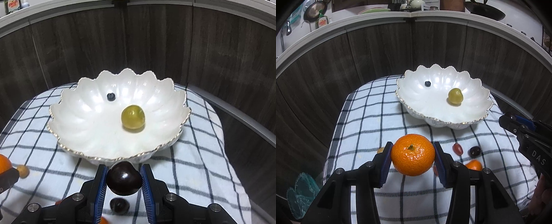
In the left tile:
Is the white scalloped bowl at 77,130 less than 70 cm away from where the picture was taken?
Yep
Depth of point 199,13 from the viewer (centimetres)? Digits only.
40.1
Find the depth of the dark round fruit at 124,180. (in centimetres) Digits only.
10.1
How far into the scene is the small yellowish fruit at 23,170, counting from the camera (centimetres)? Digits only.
21.1
